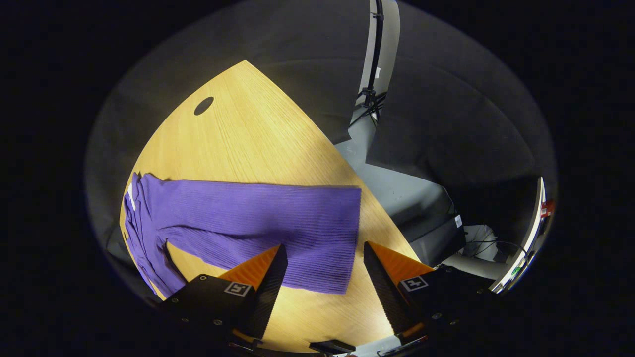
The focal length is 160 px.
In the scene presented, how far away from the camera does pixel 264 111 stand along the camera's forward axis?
0.640 ft

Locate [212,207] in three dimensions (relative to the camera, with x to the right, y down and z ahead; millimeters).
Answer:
(-137, 35, 171)

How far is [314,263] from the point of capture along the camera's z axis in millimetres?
146

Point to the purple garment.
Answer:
[149,228]

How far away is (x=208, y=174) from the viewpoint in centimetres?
18.5

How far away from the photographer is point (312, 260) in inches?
5.80

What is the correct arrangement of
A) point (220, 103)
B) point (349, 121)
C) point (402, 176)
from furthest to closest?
point (402, 176) > point (349, 121) > point (220, 103)

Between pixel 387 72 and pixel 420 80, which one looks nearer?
pixel 420 80

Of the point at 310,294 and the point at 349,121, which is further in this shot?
the point at 349,121

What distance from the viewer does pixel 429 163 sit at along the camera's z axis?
662 millimetres

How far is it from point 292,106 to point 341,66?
0.37 m

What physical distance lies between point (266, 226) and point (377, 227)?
4.51 inches

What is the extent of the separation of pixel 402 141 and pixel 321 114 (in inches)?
16.21

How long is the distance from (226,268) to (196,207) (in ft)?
0.34

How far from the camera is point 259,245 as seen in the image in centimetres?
15.2

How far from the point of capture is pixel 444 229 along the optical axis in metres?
0.43

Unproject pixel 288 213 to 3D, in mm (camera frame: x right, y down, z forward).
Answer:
(-30, 35, 158)

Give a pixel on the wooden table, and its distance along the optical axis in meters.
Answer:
[248, 144], 0.185 meters

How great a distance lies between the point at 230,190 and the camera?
172 millimetres
